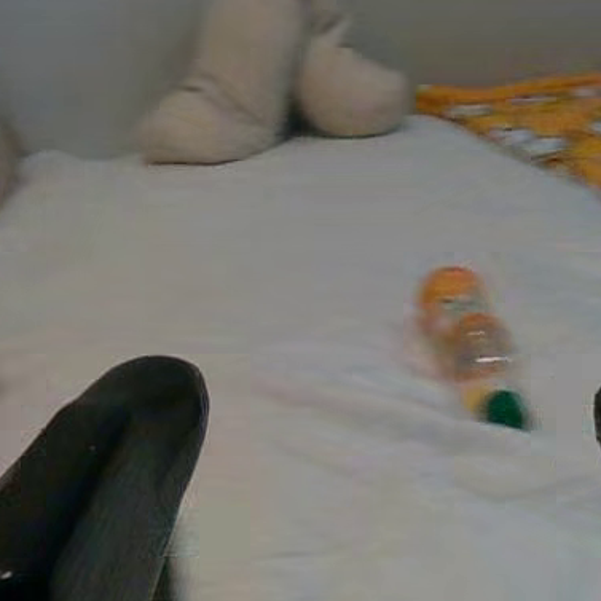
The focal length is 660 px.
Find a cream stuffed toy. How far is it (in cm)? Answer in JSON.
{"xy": [265, 59], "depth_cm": 108.6}
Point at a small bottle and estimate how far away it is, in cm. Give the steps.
Location: (469, 341)
Endpoints: (437, 370), (509, 333)
Size in pixels = sqrt((509 - 437)**2 + (370 - 333)**2) = 81 px
True size ~ 6.3 cm
Distance from the camera = focal length * true size / size in pixels = 660 * 6.3 / 81 = 51.3 cm
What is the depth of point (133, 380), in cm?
8.9
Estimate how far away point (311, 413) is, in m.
0.47
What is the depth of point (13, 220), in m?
0.91
